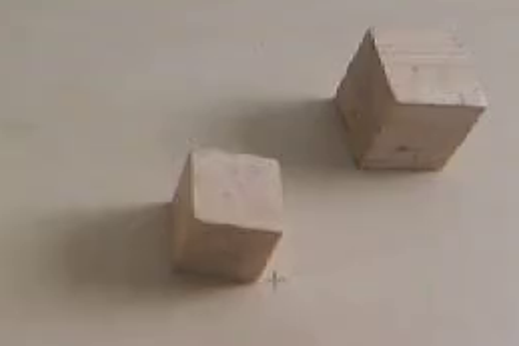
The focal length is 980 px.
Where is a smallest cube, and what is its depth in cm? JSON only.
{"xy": [225, 209], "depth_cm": 38.4}
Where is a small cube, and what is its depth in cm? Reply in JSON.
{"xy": [407, 99], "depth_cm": 45.3}
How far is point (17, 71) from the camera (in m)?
0.462
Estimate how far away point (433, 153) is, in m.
0.490
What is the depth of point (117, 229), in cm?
42.6
